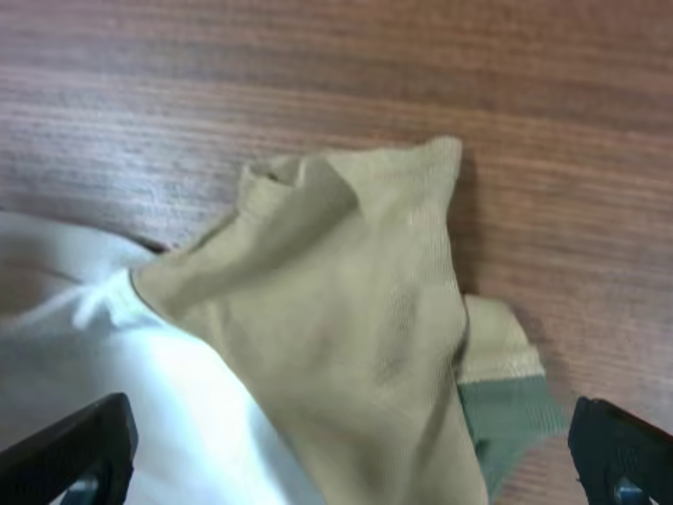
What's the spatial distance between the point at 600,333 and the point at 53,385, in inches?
Looks like 7.0 in.

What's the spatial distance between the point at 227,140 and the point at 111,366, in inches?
Looks like 3.3 in.

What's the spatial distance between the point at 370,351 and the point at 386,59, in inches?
Looks like 3.6 in.

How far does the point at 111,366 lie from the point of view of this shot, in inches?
Maybe 6.0 in.

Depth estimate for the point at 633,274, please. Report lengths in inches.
Estimated at 5.1 in.

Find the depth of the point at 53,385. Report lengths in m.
It's roughly 0.158 m from the lens.

